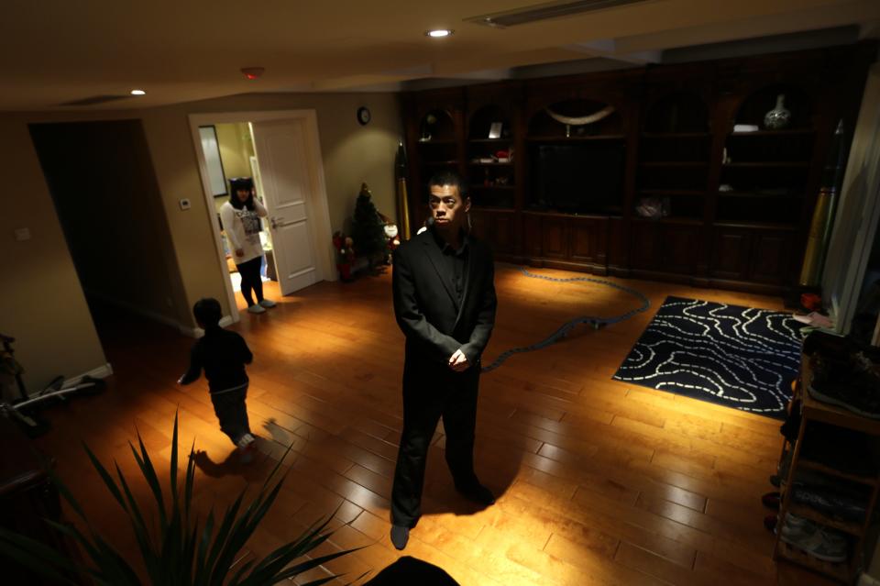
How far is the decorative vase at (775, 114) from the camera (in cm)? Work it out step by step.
Opposite edges: (784, 95), (764, 126)
Actual span ≈ 38.0 cm
Span in pixels = √((784 − 764)² + (126 − 95)²) = 37 px
Focal length ≈ 480 px
Distance from the camera = focal length × actual span ÷ span in pixels = 480 × 38.0 ÷ 37 = 493.0 cm
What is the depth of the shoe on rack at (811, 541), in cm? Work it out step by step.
Opposite edges: (782, 527), (849, 553)
Actual span ≈ 32.1 cm
Span in pixels = √((849 − 782)² + (553 − 527)²) = 72 px
Distance from the camera = focal length × actual span ÷ span in pixels = 480 × 32.1 ÷ 72 = 214.0 cm
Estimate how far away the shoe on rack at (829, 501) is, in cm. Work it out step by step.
Opposite edges: (793, 490), (865, 514)
Actual span ≈ 32.2 cm
Span in pixels = √((865 − 793)² + (514 − 490)²) = 76 px
Distance from the camera = focal length × actual span ÷ span in pixels = 480 × 32.2 ÷ 76 = 203.4 cm
